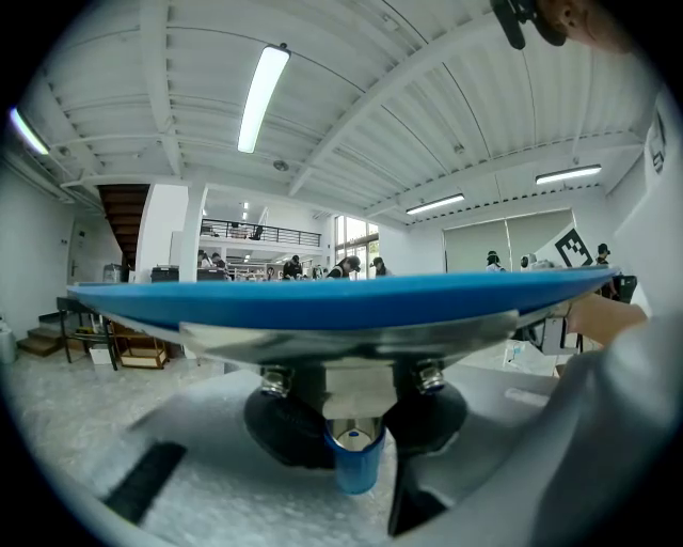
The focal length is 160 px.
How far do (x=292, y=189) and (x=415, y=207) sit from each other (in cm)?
231.9

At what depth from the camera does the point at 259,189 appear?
7.770ft

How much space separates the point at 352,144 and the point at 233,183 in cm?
193.0

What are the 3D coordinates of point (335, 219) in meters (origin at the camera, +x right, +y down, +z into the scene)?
(-0.488, -2.296, 7.050)

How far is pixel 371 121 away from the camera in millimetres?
1376

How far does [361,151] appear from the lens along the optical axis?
6.159ft

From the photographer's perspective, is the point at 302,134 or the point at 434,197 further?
the point at 434,197

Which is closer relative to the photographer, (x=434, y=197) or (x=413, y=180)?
(x=413, y=180)

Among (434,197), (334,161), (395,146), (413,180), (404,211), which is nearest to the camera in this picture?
(395,146)

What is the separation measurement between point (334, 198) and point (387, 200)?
3.726 ft

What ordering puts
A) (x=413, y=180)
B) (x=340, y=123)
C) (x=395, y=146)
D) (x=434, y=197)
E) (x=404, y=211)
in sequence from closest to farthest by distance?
1. (x=340, y=123)
2. (x=395, y=146)
3. (x=413, y=180)
4. (x=434, y=197)
5. (x=404, y=211)

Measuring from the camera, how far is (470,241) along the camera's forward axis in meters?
3.732

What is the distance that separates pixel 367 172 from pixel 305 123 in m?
1.252

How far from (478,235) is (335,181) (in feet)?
12.645

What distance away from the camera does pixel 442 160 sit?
6.225 ft

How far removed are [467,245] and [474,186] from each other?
1868 millimetres

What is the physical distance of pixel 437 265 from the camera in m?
4.391

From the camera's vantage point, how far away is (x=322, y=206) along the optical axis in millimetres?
3106

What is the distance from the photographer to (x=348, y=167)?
2.237 metres

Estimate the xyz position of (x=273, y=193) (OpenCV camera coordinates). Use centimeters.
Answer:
(-126.3, -133.5, 251.8)

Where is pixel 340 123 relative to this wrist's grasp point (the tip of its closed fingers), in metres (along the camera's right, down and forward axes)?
(-0.067, -1.611, 1.250)

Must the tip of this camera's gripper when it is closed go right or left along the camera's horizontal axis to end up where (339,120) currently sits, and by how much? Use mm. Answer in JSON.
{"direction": "left", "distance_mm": 80}

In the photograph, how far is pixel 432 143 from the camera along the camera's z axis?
1603 millimetres

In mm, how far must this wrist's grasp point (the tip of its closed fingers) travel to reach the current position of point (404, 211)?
4393

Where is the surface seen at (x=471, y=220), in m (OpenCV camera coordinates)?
(3.241, -1.305, 3.507)

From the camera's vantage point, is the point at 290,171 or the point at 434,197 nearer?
the point at 290,171
